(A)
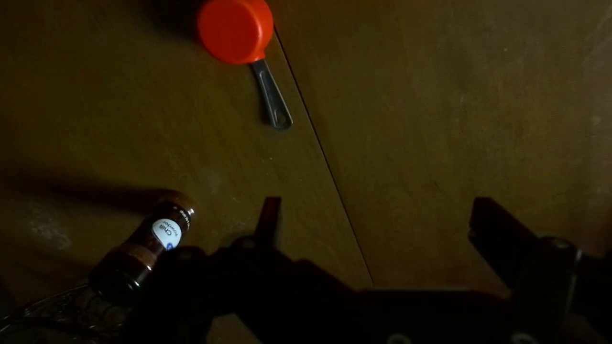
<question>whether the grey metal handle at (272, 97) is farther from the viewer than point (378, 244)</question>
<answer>no</answer>
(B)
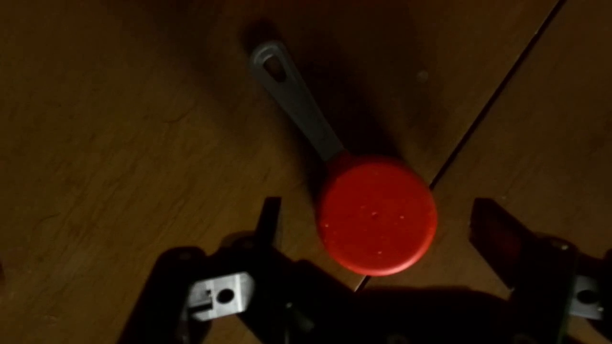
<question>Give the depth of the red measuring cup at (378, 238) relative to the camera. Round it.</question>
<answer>It's 14 centimetres away.</answer>
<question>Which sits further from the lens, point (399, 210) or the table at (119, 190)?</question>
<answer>The table at (119, 190) is further away.</answer>
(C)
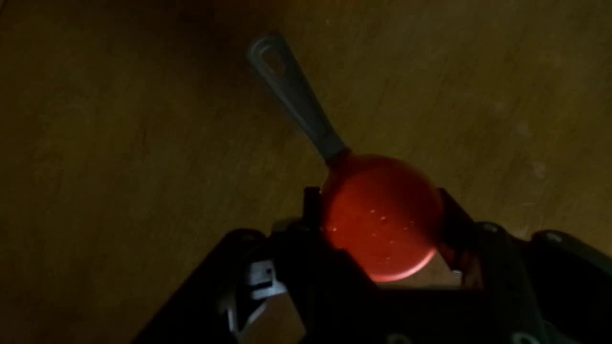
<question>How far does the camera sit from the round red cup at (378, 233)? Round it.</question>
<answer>Roughly 14 centimetres from the viewpoint.</answer>
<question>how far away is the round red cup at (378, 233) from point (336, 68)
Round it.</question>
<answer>About 12 centimetres apart.</answer>
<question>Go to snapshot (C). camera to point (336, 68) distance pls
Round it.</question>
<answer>The depth is 22 centimetres.</answer>
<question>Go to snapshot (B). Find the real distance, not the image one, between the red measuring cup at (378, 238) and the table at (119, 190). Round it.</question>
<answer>approx 14 centimetres</answer>
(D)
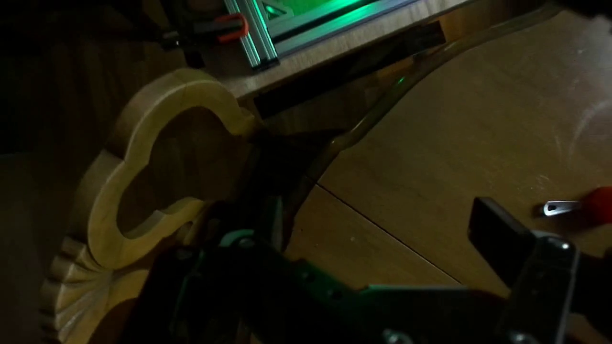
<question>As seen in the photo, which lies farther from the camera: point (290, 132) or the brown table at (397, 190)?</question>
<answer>Point (290, 132) is deeper.</answer>
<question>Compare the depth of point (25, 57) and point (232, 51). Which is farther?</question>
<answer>My answer is point (25, 57).</answer>
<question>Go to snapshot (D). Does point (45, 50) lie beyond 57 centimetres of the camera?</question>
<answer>yes</answer>
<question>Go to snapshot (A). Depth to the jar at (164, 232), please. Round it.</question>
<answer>It's 34 centimetres away.</answer>
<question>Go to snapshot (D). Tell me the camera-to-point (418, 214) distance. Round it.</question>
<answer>Maybe 49 centimetres.</answer>
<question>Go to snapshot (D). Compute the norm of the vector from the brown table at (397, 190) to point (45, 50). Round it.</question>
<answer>125 centimetres</answer>
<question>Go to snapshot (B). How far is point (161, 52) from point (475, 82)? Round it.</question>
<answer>My estimate is 16 centimetres.</answer>
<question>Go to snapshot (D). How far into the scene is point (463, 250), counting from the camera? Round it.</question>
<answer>Depth: 49 centimetres.</answer>
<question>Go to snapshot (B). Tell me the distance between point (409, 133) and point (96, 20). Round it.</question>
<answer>18 centimetres</answer>
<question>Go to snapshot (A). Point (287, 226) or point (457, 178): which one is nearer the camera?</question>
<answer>point (457, 178)</answer>
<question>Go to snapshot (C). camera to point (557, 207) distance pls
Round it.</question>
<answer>Roughly 25 centimetres.</answer>
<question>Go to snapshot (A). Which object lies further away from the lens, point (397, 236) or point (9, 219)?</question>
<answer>I'd go with point (9, 219).</answer>
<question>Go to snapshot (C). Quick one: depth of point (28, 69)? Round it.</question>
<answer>Looks like 20 centimetres.</answer>
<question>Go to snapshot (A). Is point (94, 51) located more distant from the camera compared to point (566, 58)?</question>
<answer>yes</answer>
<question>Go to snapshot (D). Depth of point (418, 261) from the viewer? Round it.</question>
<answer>Around 49 centimetres.</answer>
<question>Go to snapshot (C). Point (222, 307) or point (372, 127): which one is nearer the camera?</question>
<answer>Point (222, 307) is nearer.</answer>
